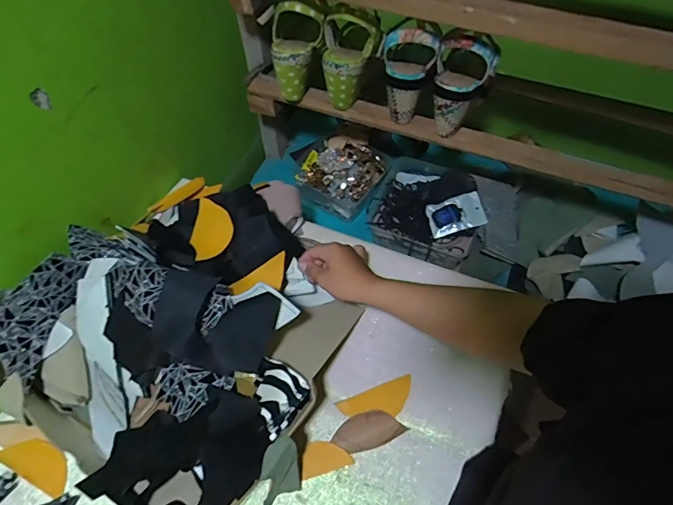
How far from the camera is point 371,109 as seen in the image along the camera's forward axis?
70.7cm

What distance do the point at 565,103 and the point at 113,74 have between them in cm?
69.1

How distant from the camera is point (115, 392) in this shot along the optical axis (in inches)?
20.27

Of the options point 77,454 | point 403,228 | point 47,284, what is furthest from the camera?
point 403,228

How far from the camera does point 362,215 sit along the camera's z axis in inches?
34.63

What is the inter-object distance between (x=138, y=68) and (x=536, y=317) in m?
0.587

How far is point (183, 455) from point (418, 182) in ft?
2.117

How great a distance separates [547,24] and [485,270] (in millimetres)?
428

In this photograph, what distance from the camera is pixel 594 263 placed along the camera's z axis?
789 millimetres

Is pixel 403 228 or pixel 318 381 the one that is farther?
pixel 403 228

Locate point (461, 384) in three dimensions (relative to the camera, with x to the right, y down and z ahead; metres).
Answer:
(0.171, 0.181, 0.604)

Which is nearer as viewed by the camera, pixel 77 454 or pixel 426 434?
pixel 77 454

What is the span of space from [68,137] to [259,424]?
403 mm

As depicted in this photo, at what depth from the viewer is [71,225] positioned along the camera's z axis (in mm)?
584

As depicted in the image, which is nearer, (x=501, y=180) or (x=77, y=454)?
(x=77, y=454)

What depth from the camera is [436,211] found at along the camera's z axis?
0.823 metres

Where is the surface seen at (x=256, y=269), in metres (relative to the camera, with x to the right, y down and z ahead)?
(-0.106, 0.023, 0.585)

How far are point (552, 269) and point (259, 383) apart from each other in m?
0.572

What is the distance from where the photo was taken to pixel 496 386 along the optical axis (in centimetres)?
59.7

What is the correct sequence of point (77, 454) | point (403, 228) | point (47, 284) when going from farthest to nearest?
1. point (403, 228)
2. point (47, 284)
3. point (77, 454)

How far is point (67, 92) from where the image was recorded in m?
0.514

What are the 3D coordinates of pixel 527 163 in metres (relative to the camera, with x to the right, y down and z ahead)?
(0.286, -0.134, 0.661)

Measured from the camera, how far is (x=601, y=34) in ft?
1.582
